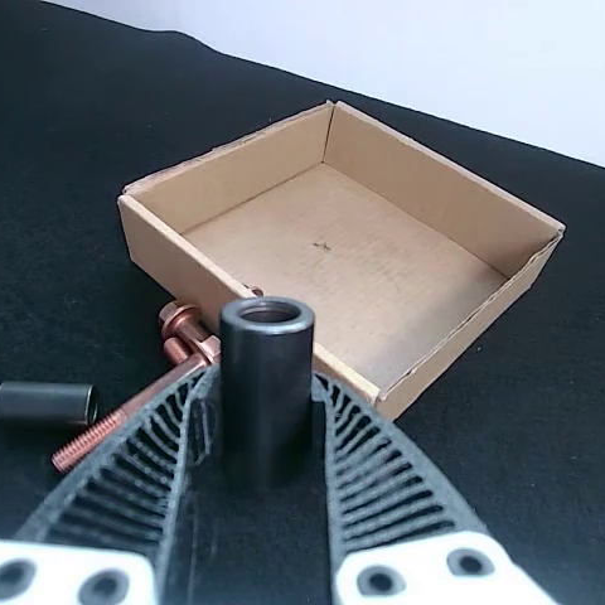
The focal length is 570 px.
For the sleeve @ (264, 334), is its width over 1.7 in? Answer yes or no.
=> No.
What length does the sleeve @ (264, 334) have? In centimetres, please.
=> Somewhere around 4.0 cm.
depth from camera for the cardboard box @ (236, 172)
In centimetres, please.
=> 32.7 cm.
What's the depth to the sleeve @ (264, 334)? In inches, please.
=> Its depth is about 4.4 in.
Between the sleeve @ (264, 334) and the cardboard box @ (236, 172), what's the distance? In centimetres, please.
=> Approximately 23.0 cm.
